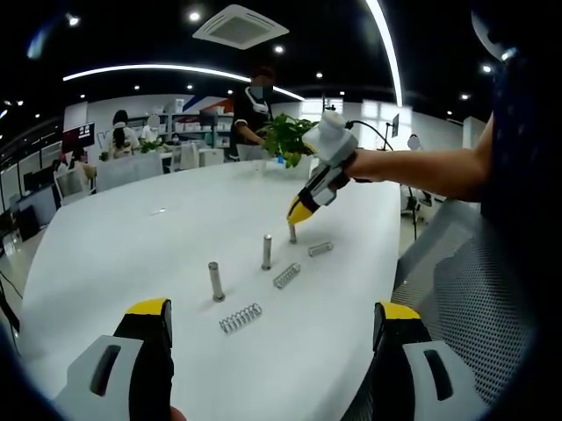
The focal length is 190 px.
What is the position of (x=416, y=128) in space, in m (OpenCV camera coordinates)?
(3.699, -2.381, 3.530)

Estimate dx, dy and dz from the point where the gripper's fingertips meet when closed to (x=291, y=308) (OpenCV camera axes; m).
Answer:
(0.014, 0.058, 0.101)

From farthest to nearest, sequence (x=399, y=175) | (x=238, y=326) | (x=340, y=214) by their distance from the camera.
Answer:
1. (x=340, y=214)
2. (x=399, y=175)
3. (x=238, y=326)

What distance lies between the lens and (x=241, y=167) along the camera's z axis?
1158 mm

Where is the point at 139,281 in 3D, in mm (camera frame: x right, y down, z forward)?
(-219, 100, 219)

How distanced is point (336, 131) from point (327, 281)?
0.23 meters

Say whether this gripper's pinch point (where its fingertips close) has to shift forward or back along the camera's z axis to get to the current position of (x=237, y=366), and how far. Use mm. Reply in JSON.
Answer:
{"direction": "forward", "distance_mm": 21}

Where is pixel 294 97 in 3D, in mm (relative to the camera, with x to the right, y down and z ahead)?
(504, -3762, 4971)

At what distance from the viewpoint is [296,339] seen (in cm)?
17.3

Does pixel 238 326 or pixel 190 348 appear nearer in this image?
pixel 190 348

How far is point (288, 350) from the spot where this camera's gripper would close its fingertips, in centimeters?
9.3

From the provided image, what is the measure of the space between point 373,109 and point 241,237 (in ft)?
17.54

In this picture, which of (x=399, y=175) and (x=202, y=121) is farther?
(x=202, y=121)

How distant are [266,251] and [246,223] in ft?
0.58

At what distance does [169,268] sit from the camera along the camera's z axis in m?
0.26

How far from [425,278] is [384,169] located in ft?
0.61

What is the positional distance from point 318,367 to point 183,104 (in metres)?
5.45

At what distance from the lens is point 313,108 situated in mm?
4853

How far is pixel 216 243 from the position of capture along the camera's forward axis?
34.4 cm

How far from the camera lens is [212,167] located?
3.751 feet

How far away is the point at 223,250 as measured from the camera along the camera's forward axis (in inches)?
12.81

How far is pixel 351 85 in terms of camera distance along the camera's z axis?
3.64m

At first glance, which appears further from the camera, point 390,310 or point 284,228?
point 284,228

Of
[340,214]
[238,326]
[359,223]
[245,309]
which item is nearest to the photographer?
[238,326]

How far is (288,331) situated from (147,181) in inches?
40.07

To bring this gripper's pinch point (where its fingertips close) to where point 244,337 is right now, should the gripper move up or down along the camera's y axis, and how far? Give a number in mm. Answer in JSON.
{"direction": "down", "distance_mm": 74}

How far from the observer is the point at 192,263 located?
28.1 cm
